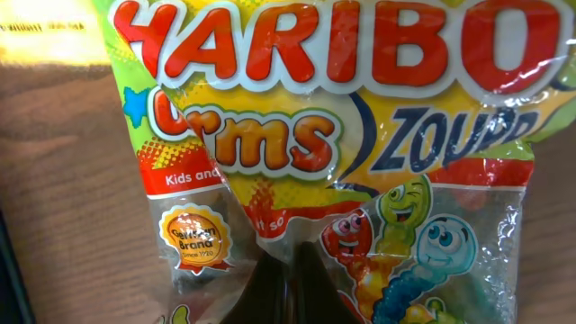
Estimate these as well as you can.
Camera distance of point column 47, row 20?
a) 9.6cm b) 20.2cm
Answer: a
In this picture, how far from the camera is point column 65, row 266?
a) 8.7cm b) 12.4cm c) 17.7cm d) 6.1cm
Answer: b
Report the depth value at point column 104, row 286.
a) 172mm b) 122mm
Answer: b
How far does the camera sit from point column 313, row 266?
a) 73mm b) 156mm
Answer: a
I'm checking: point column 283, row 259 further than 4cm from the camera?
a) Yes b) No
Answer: a
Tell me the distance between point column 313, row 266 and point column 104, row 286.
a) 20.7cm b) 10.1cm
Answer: b
